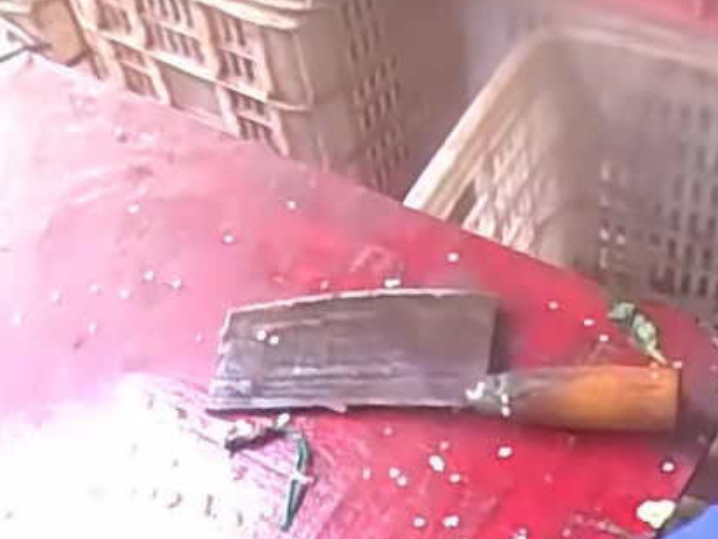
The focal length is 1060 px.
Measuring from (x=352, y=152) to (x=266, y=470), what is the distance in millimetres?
532

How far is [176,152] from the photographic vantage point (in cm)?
70.2

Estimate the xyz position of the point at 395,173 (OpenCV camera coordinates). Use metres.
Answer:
(0.039, -0.095, 1.077)

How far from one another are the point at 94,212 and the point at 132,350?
11.4 centimetres

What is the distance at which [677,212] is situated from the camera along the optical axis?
932 mm

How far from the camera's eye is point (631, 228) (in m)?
0.972

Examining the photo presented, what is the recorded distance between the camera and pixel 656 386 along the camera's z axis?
0.492 metres

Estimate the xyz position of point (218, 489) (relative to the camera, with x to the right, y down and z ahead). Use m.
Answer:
(-0.069, 0.110, 0.526)

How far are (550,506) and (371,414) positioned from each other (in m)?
0.104

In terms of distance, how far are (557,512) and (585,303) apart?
0.127 m

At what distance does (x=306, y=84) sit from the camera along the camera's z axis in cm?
94.1

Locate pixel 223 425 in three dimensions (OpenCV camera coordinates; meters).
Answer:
(-0.070, 0.081, 0.553)

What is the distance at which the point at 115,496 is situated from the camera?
1.745ft

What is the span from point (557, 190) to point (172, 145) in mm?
380

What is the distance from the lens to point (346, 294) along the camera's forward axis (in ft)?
1.954

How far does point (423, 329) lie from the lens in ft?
1.854

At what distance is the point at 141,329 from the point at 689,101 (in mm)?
475

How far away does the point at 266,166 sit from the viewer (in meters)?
0.666
